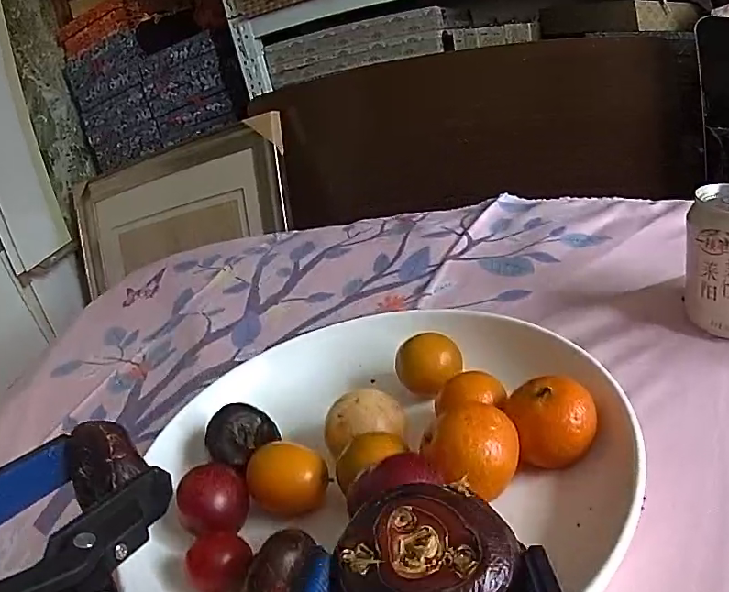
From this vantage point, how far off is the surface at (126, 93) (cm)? The depth is 139.3cm.
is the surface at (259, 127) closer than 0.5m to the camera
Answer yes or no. No.
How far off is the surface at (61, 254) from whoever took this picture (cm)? Estimated at 143.4cm.
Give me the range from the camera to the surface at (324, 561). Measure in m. Approximately 0.108m.
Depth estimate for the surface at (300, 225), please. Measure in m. That's 1.275m.
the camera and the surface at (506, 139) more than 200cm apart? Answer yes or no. No.
